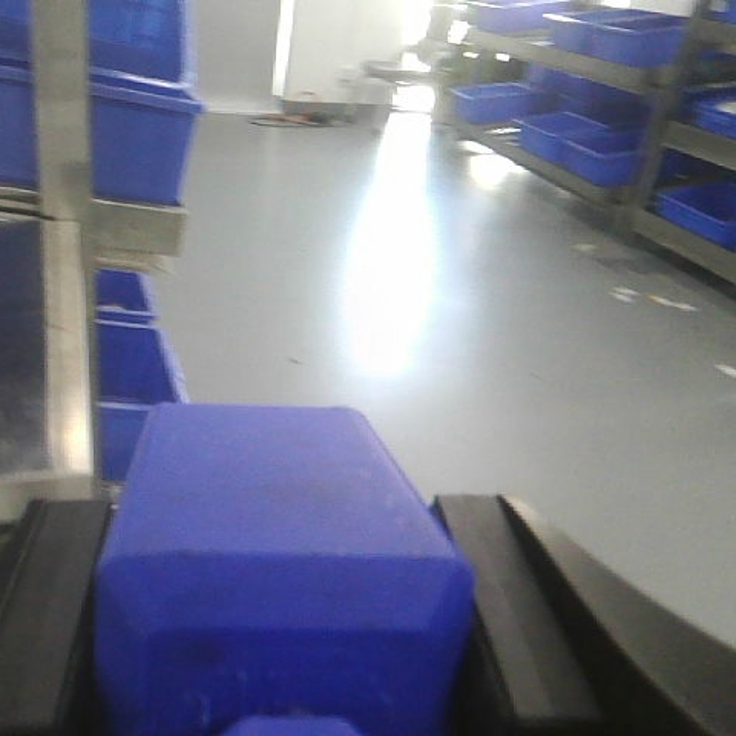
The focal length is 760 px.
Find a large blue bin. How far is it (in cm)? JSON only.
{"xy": [281, 578], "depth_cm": 8.0}
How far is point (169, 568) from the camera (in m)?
0.08
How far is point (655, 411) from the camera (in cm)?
258.1
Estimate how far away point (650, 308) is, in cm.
331.7
